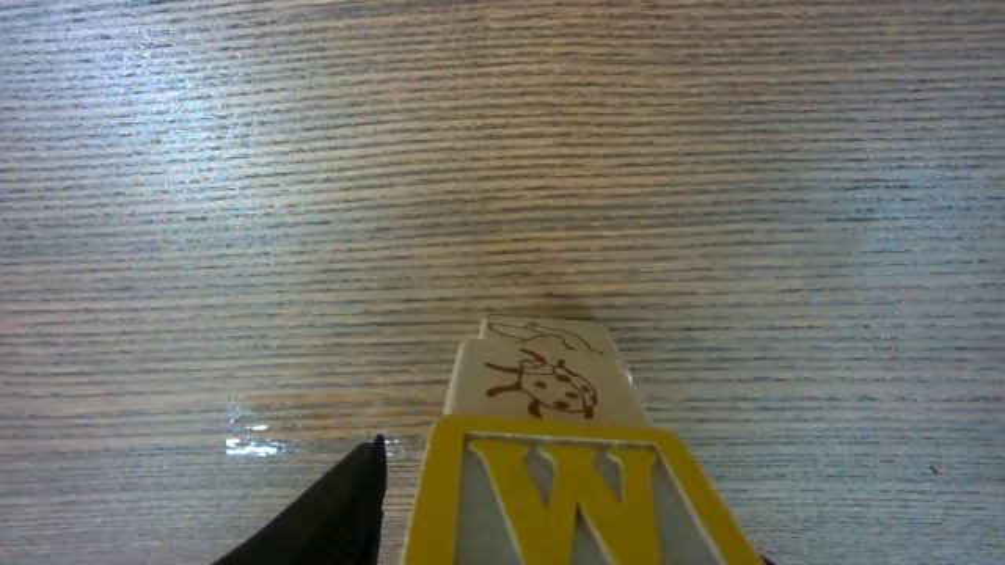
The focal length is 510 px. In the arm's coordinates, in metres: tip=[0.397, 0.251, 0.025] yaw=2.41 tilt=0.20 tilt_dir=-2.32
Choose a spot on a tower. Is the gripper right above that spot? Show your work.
Tower: at (540, 470)
Going straight down, the gripper lands at: (497, 388)
Error right in the image ≈ 0.006 m
Error up in the image ≈ 0.016 m, ignoring height (the point only appears below the landing spot because of the viewpoint)
Image right, in the arm's axes = (cos(yaw), sin(yaw)) = (cos(2.41), sin(2.41)) = (-0.744, 0.668)
Image up, in the arm's axes = (-sin(yaw), cos(yaw)) = (-0.668, -0.744)
Move = error right × image right + error up × image up = 0.006 × (-0.744, 0.668) + 0.016 × (-0.668, -0.744) = (-0.015, -0.008) m
New position = tip + move = (0.397, 0.251) + (-0.015, -0.008) = (0.382, 0.243) m
Distance to move = √((-0.015)² + (-0.008)²) = 0.017 m
Lined up (within 0.02 m)? 0.017 < 0.02, so yes
